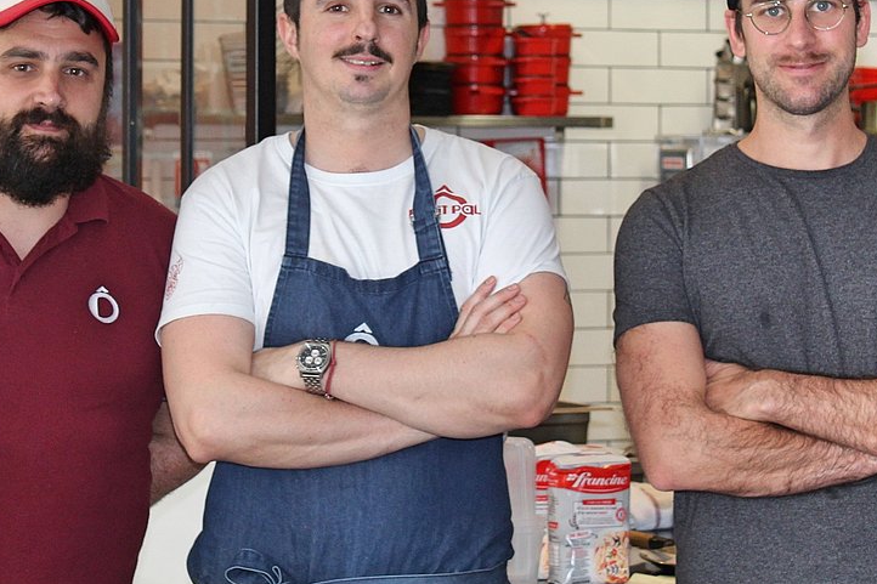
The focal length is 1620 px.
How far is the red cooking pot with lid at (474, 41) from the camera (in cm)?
571.9
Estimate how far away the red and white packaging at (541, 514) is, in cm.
280.3
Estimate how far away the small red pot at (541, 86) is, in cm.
577.7
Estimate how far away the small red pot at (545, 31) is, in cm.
576.6
